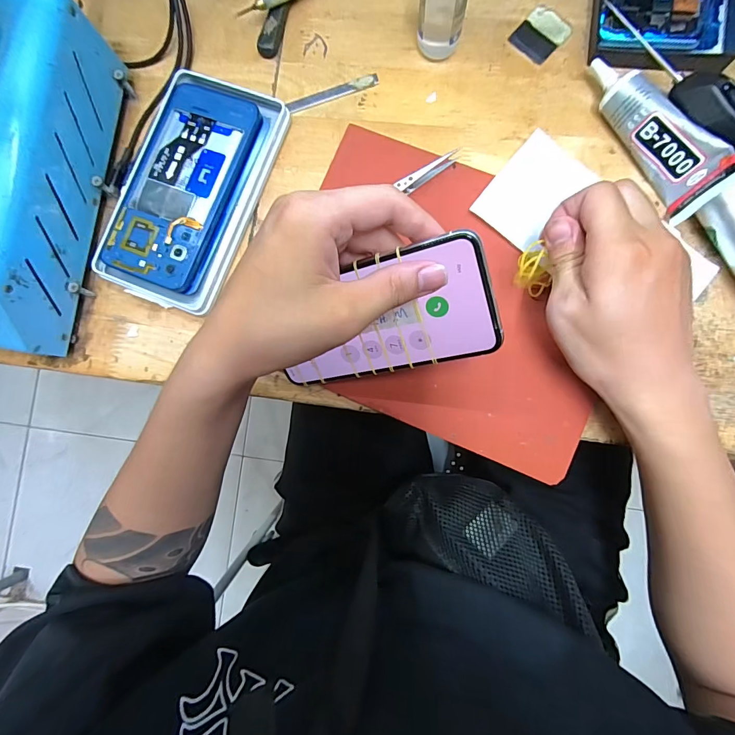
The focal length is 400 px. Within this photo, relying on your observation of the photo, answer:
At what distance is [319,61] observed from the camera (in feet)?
1.073

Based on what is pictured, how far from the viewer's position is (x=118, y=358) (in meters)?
0.319

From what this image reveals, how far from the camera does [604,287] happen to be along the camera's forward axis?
218 mm

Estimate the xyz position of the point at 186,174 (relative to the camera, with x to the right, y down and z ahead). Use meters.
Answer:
(-0.143, -0.153, 0.313)

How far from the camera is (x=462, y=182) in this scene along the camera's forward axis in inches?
11.96

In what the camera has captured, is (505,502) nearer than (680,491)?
No

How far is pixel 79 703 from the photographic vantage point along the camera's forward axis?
203mm

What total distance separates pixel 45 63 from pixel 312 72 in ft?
0.602

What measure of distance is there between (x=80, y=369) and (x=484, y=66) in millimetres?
404

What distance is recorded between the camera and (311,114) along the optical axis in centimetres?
32.4

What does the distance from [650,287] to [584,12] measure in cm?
26.1

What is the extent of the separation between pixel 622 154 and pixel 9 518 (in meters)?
1.539

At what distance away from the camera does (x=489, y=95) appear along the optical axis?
1.037ft

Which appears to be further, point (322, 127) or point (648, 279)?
point (322, 127)

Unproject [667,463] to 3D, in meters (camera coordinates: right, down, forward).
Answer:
(0.180, 0.058, 0.238)

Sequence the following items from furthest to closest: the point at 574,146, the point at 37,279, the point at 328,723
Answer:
the point at 574,146 → the point at 37,279 → the point at 328,723

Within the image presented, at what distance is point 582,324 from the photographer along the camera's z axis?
0.229m

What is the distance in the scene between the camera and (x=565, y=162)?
0.297 meters

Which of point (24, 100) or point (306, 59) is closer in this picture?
point (24, 100)

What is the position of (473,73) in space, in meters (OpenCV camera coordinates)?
(0.085, -0.236, 0.318)

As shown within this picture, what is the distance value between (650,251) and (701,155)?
12.8cm

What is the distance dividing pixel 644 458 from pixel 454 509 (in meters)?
0.154

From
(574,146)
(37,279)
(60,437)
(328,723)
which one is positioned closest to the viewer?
(328,723)
